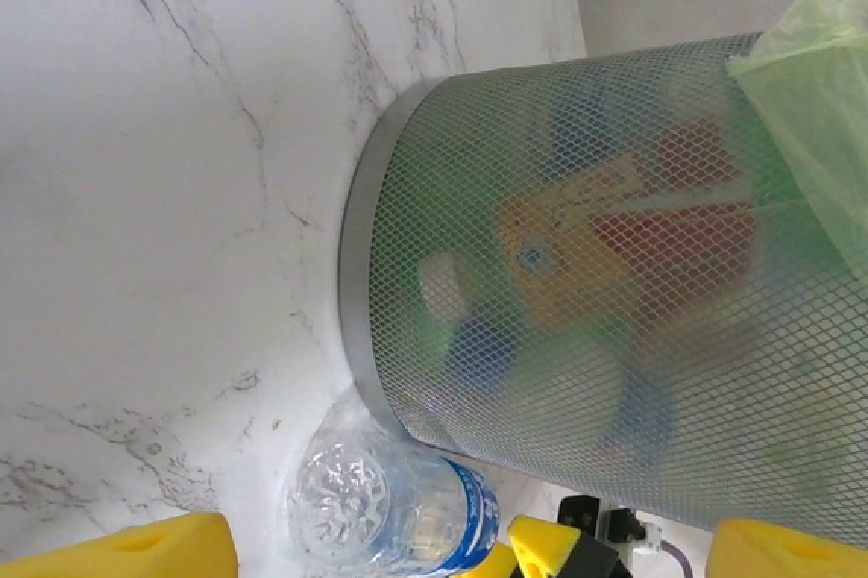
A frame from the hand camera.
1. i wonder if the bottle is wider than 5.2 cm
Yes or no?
Yes.
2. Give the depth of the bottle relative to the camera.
32.7 cm.
